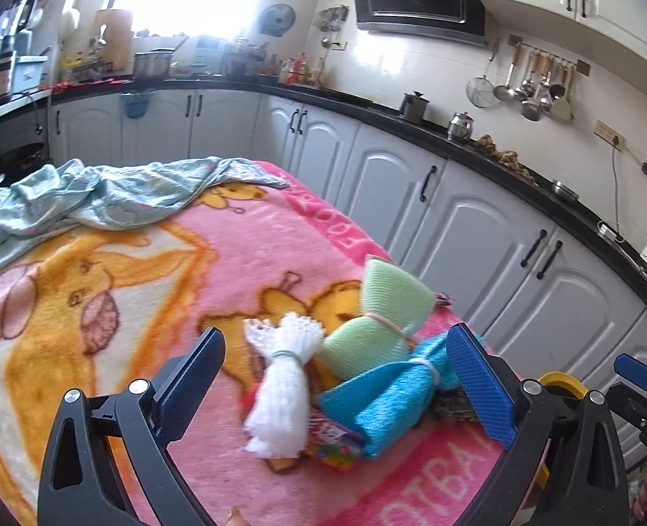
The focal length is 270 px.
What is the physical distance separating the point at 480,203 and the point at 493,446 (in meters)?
0.691

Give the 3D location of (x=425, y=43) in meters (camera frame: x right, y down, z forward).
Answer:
(0.567, -1.242, 1.087)

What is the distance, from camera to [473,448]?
186mm

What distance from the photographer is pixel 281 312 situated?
0.923 feet

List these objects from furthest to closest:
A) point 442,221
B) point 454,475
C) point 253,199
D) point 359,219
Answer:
point 359,219 → point 442,221 → point 253,199 → point 454,475

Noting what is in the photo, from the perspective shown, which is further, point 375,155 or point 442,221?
point 375,155

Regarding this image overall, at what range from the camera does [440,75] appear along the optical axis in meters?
1.110

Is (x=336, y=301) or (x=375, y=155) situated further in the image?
(x=375, y=155)

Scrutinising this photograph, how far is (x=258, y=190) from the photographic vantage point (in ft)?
1.643

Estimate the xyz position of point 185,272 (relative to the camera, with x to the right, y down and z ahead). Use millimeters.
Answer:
(-160, 12, 287)

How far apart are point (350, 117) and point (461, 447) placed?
3.611ft

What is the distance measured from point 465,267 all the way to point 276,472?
2.655 feet

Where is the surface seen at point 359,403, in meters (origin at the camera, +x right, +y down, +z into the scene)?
(0.027, 0.109, 0.191)

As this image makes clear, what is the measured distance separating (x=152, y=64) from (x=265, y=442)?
161.8 centimetres

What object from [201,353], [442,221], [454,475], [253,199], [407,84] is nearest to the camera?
[201,353]

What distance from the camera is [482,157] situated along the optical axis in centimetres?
64.9

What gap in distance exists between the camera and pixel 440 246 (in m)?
0.839

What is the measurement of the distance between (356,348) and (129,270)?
265 mm

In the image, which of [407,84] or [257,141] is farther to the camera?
[257,141]

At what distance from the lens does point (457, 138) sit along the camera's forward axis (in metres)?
0.957

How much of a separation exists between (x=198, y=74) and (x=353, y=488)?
206.2 centimetres

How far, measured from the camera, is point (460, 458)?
17.8 cm

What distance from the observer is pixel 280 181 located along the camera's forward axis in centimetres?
55.2
